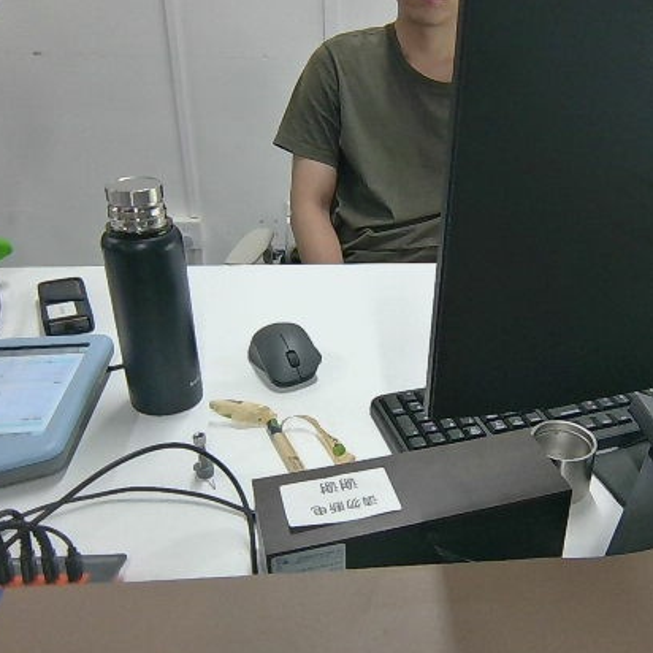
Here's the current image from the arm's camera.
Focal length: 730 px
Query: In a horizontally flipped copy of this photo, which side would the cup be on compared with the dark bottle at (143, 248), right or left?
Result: left
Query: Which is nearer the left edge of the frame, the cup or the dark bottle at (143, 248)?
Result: the dark bottle
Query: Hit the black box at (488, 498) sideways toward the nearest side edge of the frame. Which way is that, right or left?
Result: right
